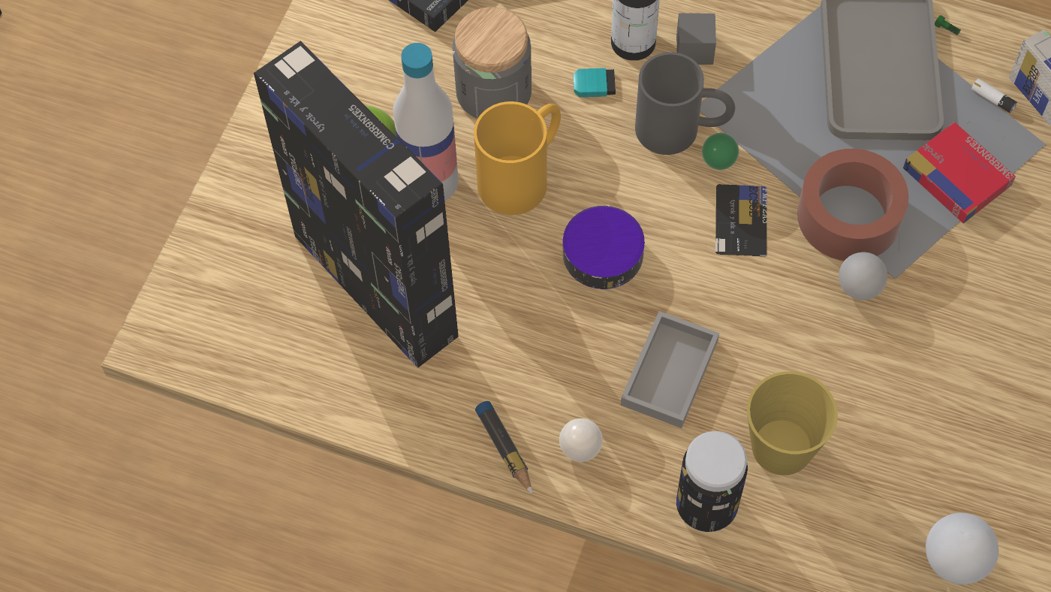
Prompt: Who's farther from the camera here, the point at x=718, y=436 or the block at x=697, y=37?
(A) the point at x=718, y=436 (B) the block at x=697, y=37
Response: (B) the block at x=697, y=37

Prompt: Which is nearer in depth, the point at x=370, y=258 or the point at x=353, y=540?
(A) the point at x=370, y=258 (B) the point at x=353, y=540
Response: (A) the point at x=370, y=258

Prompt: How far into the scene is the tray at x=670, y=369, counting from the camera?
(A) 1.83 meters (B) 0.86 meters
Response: (A) 1.83 meters

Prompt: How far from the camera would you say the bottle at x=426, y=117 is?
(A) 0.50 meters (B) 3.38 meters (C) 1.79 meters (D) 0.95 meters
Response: (C) 1.79 meters

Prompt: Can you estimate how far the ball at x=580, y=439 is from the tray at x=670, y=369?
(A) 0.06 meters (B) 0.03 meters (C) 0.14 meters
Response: (C) 0.14 meters

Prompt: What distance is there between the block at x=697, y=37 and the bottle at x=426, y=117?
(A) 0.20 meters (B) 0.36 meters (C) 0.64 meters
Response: (B) 0.36 meters

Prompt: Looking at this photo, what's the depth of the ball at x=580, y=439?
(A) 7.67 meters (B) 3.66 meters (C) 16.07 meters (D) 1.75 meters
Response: (D) 1.75 meters

